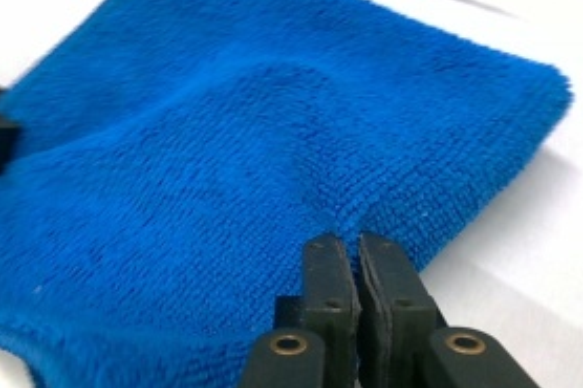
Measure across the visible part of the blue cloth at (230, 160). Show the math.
True size: about 13.9 cm
Edge pixels: (5, 348), (403, 17)
Size in pixels = sqrt((403 - 5)^2 + (348 - 17)^2) = 518 px
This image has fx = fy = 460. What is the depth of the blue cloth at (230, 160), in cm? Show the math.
Distance = focal length * true size / size in pixels = 460 * 13.9 / 518 = 12.3 cm
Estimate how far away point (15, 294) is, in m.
0.11
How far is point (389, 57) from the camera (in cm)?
13.5
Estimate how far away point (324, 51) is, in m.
0.15
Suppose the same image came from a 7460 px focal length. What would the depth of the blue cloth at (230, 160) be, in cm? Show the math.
Distance = focal length * true size / size in pixels = 7460 * 13.9 / 518 = 200.2 cm
